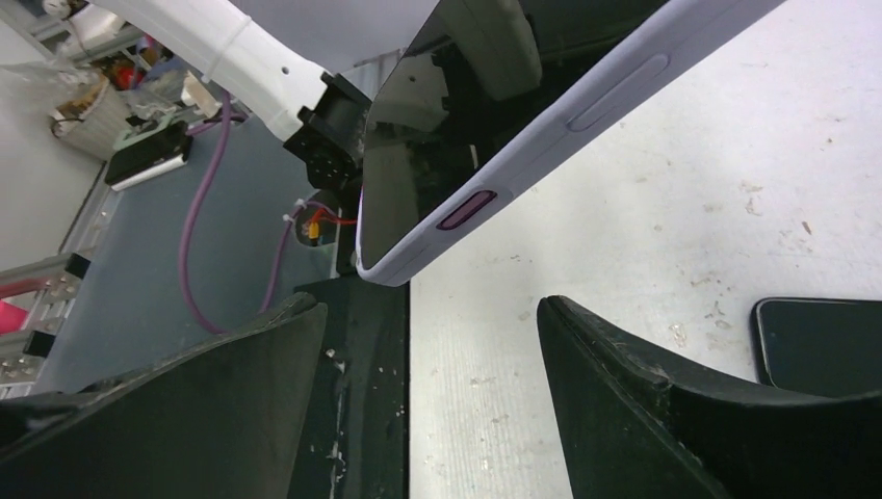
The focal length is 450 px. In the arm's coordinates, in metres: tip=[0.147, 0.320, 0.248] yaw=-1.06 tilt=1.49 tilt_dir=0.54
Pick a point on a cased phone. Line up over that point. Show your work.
Cased phone: at (541, 125)
Where the gripper would land: (428, 304)
Error right in the picture ≈ 0.047 m
Error up in the picture ≈ -0.009 m (as if seen from straight overhead; perspective puts the point's pixel above the landing spot)
Picture right, in the arm's axes = (cos(yaw), sin(yaw)) = (cos(-1.06), sin(-1.06)) = (0.489, -0.872)
Picture up, in the arm's axes = (-sin(yaw), cos(yaw)) = (0.872, 0.489)
Move = error right · picture right + error up · picture up = 0.047 · (0.489, -0.872) + (-0.009) · (0.872, 0.489) = (0.015, -0.045) m
New position = tip + move = (0.147, 0.320) + (0.015, -0.045) = (0.162, 0.275) m
Length of the move = √(0.015² + (-0.045)²) = 0.047 m
Lined up before the move (within 0.02 m)? 0.047 ≥ 0.02, so no
